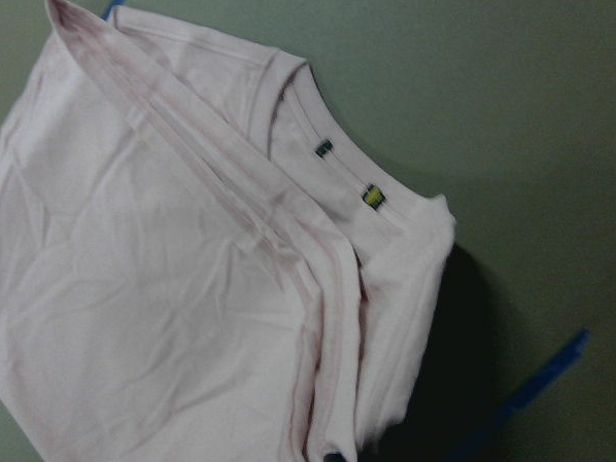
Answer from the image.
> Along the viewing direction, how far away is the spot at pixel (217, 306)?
35.3 cm
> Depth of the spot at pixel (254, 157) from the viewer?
33.7 cm
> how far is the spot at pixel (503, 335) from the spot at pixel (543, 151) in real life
11.6 cm
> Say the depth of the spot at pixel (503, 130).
29.1 cm
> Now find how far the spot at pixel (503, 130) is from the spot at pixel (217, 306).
22.9 cm
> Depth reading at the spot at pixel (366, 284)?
31.2 cm
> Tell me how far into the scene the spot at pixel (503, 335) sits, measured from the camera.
29.7 cm
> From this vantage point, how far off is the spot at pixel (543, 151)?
28.5 cm
